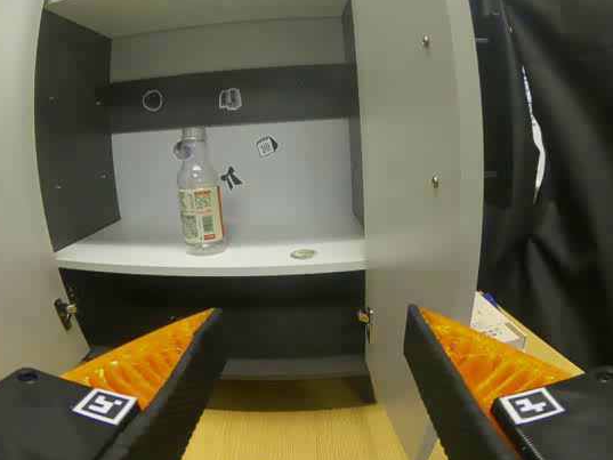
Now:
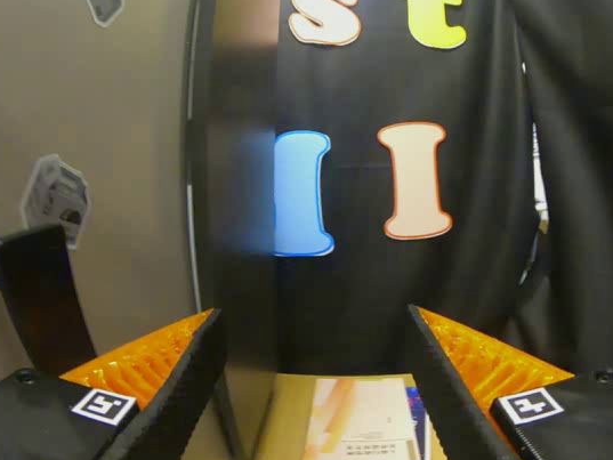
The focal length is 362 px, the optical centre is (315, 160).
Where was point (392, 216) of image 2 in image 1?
hidden
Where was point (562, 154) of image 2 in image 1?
[551, 96]
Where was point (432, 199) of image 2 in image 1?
hidden
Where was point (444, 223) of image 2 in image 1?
hidden
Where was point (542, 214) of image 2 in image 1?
[540, 149]
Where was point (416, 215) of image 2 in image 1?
hidden
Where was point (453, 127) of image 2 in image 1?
hidden
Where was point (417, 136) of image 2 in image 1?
hidden
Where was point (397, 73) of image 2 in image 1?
hidden
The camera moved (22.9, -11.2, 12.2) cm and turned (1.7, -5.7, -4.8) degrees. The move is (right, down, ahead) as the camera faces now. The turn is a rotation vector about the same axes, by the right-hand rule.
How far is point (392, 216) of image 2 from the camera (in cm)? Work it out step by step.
In image 1: hidden, so can't triangulate
Estimated depth ≈ 83.9 cm
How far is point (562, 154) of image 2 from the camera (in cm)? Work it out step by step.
In image 1: (551, 96)
Lens distortion: too large to triangulate
Estimated depth ≈ 71.9 cm
